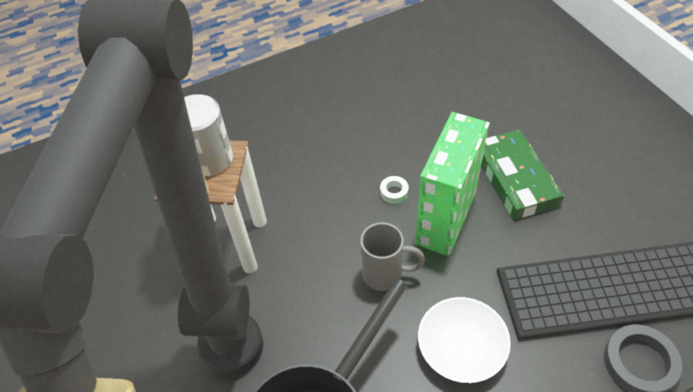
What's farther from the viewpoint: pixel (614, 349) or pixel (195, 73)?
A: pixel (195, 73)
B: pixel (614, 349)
A: pixel (195, 73)
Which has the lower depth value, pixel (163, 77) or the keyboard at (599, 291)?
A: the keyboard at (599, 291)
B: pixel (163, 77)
B: pixel (163, 77)
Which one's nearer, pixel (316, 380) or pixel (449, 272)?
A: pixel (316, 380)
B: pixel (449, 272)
A: pixel (316, 380)
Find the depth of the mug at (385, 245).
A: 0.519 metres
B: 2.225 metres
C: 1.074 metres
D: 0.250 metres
C: 1.074 metres
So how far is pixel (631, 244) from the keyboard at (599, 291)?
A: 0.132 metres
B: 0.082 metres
A: 0.132 metres
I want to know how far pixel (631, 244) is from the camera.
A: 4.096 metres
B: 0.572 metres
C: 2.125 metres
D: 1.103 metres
D: 1.103 metres
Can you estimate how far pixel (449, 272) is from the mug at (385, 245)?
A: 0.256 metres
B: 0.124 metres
B: 0.124 metres
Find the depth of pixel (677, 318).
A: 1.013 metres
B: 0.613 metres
A: 1.013 metres
